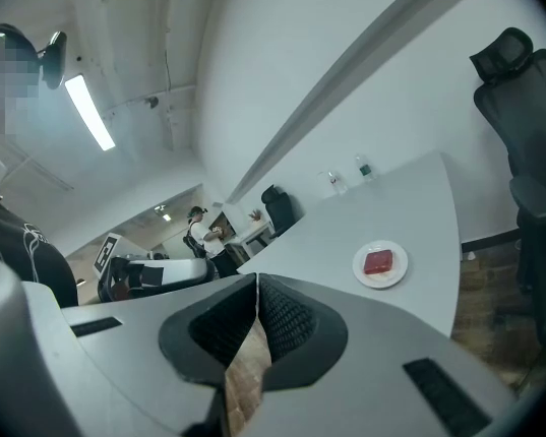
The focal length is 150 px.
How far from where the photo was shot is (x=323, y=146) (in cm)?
111.3

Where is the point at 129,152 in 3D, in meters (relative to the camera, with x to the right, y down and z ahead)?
(-2.673, -1.162, 2.020)

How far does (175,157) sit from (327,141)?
3.029 m

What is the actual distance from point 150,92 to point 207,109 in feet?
2.795

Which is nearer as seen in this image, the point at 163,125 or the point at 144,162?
the point at 163,125

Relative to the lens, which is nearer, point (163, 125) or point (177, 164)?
point (163, 125)

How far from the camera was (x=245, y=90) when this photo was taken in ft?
3.692

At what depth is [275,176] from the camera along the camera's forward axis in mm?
1736

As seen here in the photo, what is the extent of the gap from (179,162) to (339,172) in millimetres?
3033

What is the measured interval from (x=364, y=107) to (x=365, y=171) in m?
0.416

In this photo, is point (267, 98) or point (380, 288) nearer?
point (380, 288)

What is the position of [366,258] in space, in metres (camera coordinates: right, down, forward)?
(0.230, 0.102, 0.352)

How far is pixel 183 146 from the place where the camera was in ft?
9.067

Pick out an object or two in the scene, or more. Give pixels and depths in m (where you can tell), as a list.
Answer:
- plate [366,274]: 0.319 m
- person [200,234]

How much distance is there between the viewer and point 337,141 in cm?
101.3

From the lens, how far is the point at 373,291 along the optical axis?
0.904ft

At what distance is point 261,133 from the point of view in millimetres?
1305

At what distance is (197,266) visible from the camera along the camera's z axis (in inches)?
5.71
